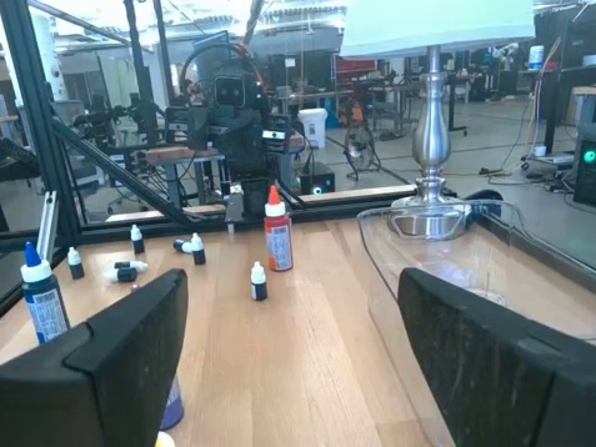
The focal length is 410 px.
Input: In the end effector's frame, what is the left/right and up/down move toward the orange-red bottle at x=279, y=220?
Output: right 0.011 metres / down 0.134 metres
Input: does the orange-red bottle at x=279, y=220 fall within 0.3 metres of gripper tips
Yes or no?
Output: no
